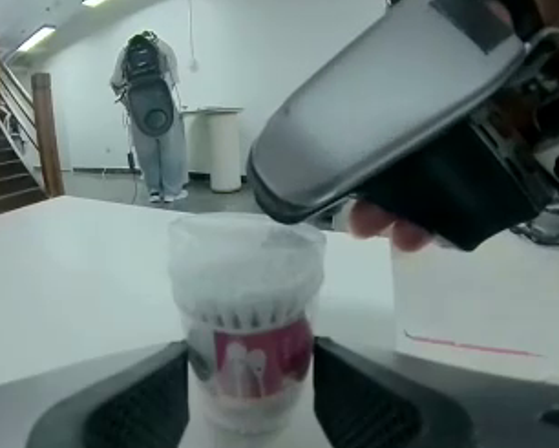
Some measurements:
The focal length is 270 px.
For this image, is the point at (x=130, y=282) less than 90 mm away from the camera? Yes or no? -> No.
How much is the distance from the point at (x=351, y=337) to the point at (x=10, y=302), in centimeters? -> Roughly 26.8 cm.
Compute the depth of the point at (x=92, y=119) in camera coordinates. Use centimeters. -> Roughly 343.1 cm.
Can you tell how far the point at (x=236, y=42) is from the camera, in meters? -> Roughly 2.399 m.
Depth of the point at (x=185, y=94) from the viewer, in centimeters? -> Roughly 277.9 cm.
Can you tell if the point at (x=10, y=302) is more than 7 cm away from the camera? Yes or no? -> Yes.
